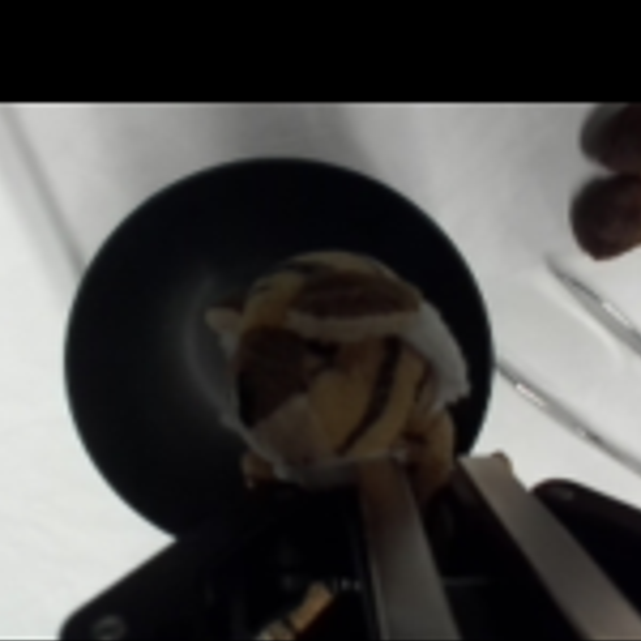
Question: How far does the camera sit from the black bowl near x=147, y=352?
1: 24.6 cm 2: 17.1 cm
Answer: 1: 24.6 cm

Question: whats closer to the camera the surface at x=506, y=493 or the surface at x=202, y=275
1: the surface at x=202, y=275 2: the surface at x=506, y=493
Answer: 2: the surface at x=506, y=493

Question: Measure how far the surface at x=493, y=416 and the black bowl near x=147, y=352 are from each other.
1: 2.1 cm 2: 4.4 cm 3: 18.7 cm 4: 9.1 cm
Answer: 3: 18.7 cm

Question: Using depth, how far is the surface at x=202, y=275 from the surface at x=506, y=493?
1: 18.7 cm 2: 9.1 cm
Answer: 1: 18.7 cm

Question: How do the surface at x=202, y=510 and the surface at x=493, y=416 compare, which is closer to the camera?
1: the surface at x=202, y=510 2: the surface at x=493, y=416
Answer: 1: the surface at x=202, y=510

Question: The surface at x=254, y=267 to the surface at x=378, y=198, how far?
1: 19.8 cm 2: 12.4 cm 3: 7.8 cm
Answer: 3: 7.8 cm

